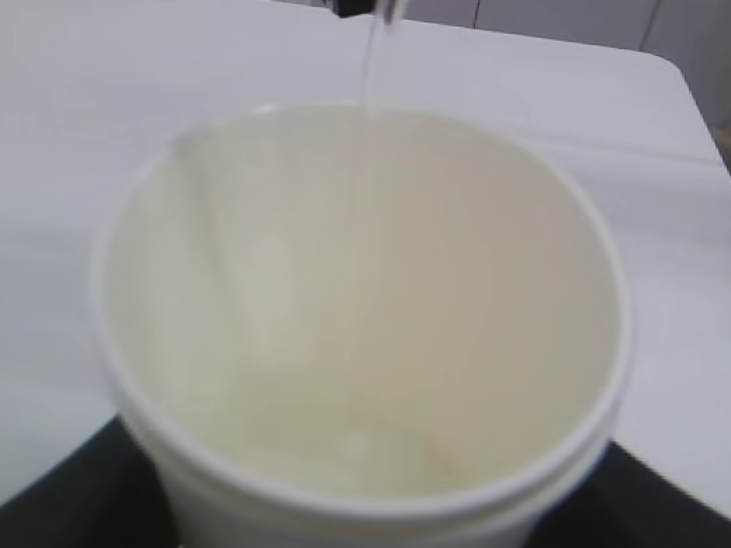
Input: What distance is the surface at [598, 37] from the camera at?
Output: 168.2 centimeters
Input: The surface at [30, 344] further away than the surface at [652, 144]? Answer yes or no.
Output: no
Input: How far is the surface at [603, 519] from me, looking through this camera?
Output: 8.3 centimeters
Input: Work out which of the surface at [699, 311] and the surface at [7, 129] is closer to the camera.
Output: the surface at [699, 311]
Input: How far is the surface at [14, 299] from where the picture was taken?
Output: 25.9 centimeters
